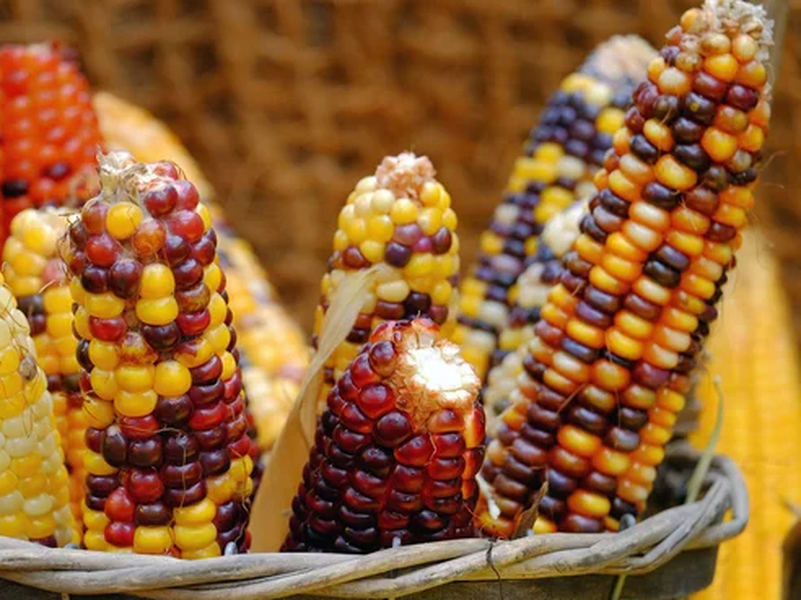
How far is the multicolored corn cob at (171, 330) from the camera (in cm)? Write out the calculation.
Edge pixels: (143, 163), (174, 556)
Physical size ≈ 8.8 cm
Size in the image = √((174 - 143)² + (556 - 163)²) = 394 px
Focal length ≈ 3050 px
Depth = focal length · physical size / size in the image = 3050 · 8.8 / 394 = 68.1 cm
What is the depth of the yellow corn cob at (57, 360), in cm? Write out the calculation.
Edge pixels: (61, 207), (77, 523)
Physical size ≈ 7.6 cm
Size in the image = √((77 - 61)² + (523 - 207)²) = 316 px
Depth = focal length · physical size / size in the image = 3050 · 7.6 / 316 = 73.4 cm
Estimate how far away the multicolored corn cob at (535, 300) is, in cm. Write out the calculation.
Edge pixels: (583, 197), (489, 433)
Physical size ≈ 6.5 cm
Size in the image = √((583 - 489)² + (433 - 197)²) = 254 px
Depth = focal length · physical size / size in the image = 3050 · 6.5 / 254 = 78.1 cm
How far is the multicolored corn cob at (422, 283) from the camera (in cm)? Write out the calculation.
Edge pixels: (365, 177), (325, 396)
Physical size ≈ 5.3 cm
Size in the image = √((365 - 325)² + (396 - 177)²) = 223 px
Depth = focal length · physical size / size in the image = 3050 · 5.3 / 223 = 72.5 cm
